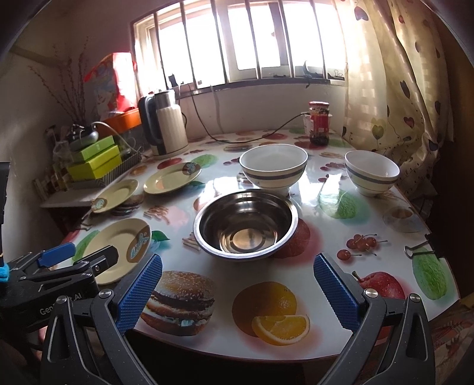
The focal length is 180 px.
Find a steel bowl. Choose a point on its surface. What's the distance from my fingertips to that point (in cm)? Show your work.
Where the fingertips would meet: at (238, 250), depth ≈ 12.9 cm
Steel bowl: at (246, 225), depth ≈ 26.0 cm
Forward = object depth − fingertip depth = 26.0 − 12.9 = 13.1 cm
Right of the fingertips ≈ 1.3 cm
Down from the fingertips ≈ -0.1 cm
Straight-line distance = √(forward² + right² + down²) = √(13.1² + 1.3² + (-0.1)²) = 13.2 cm
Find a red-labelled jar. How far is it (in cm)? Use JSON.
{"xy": [319, 123], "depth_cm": 47.0}
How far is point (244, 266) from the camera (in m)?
0.20
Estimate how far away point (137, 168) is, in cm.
56.4
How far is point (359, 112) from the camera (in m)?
0.49
